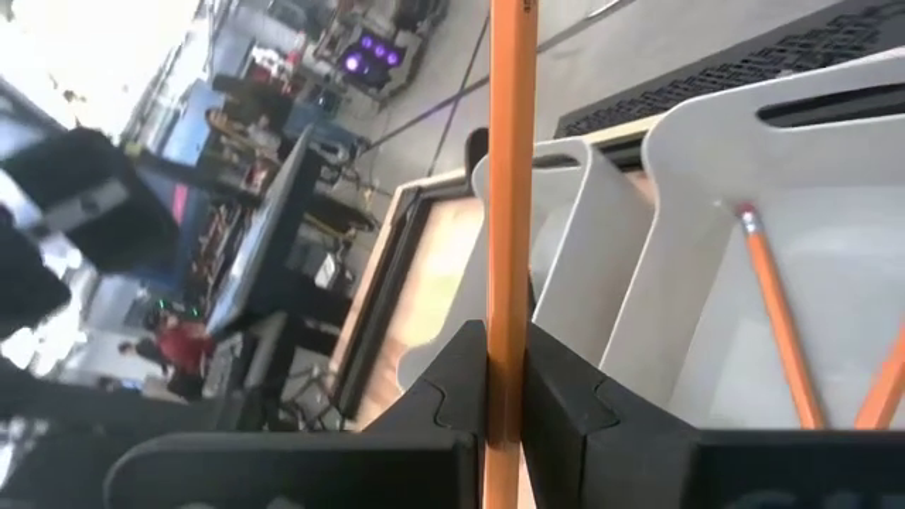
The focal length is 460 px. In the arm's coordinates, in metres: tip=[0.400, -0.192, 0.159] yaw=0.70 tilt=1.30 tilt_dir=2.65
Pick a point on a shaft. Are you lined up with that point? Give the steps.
Shaft: at (511, 283)
Where the gripper would land if lowered straight down: (819, 476)
Offset right in the picture: about 0.022 m, ignoring height (the point only appears left of the landing spot because of the viewpoint)
Offset up in the picture: about -0.007 m, ignoring height (the point only appears above the landing spot because of the viewpoint)
Picture right, in the arm's axes = (cos(yaw), sin(yaw)) = (cos(0.70), sin(0.70)) = (0.765, 0.644)
Picture up, in the arm's axes = (-sin(yaw), cos(yaw)) = (-0.644, 0.765)
Move = offset right * picture right + offset up * picture up = 0.022 * (0.765, 0.644) + (-0.007) * (-0.644, 0.765) = (0.021, 0.009) m
New position = tip + move = (0.400, -0.192) + (0.021, 0.009) = (0.421, -0.183) m
Length of the move = sqrt(0.021^2 + 0.009^2) = 0.023 m
Lined up (within 0.02 m)? 0.023 >= 0.02, so no
